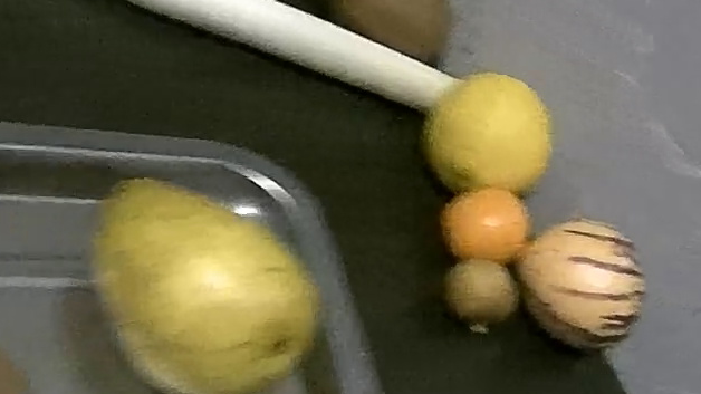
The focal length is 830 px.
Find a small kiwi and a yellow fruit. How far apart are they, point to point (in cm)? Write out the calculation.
Small kiwi: pixel (479, 292), depth ≈ 30.7 cm
Yellow fruit: pixel (486, 131), depth ≈ 33.4 cm
Difference across the image ≈ 6.6 cm
Depth difference = 33.4 − 30.7 = 2.7 cm
Distance = √(difference across the image² + depth difference²) = √(6.6² + 2.7²) = 7.1 cm
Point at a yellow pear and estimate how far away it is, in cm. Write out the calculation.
Location: (199, 289)
Edge pixels: (91, 257), (313, 345)
Apparent size = √((313 − 91)² + (345 − 257)²) = 239 px
True size ≈ 6.9 cm
Depth = focal length × true size ÷ apparent size = 830 × 6.9 ÷ 239 = 24.0 cm
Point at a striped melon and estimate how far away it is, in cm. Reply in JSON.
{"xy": [581, 280], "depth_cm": 31.0}
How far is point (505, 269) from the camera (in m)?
0.316
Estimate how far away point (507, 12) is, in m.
0.372
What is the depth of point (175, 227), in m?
0.229
